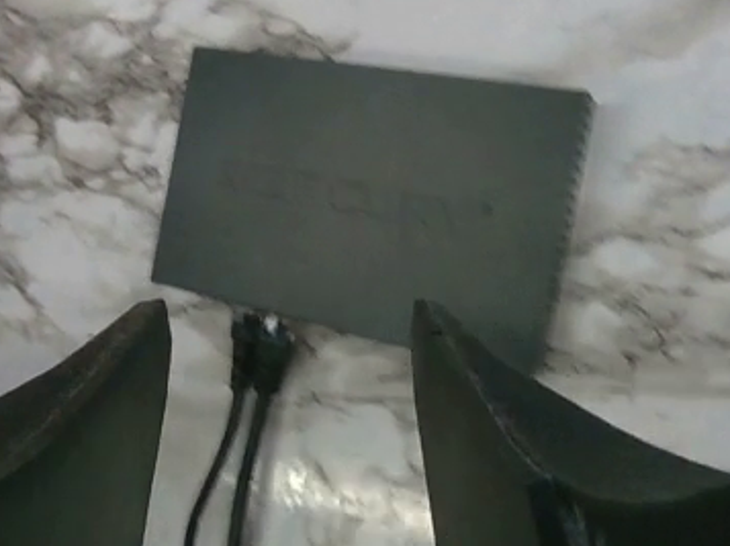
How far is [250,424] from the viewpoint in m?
0.337

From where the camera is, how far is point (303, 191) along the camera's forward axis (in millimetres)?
303

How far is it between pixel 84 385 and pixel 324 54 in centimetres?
25.0

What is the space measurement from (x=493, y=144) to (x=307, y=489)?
158 millimetres

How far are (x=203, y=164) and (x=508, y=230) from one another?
12.4 cm

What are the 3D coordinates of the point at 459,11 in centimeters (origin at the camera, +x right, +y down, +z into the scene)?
(3.6, -10.2, 30.8)

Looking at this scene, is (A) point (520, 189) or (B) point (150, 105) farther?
(B) point (150, 105)

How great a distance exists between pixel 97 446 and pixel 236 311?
0.246m

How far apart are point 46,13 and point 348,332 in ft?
0.738

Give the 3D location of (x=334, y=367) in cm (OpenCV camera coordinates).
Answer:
(-1.3, 3.7, 32.7)

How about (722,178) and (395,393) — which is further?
(395,393)

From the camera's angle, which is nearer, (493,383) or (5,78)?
(493,383)

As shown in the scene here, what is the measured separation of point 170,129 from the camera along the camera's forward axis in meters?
0.352

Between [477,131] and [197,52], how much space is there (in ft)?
0.395

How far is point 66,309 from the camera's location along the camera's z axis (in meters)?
0.372

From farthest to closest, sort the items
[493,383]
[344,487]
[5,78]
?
[5,78] → [344,487] → [493,383]

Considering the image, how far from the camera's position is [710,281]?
28.0cm

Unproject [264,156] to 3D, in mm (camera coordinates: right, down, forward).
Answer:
(-39, -45, 308)

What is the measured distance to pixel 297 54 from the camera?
331mm

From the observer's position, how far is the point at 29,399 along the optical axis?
0.315 ft

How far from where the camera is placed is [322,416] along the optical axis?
329 millimetres

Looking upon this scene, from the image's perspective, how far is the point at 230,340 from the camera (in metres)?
0.342

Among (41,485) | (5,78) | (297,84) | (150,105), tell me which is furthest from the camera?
(5,78)
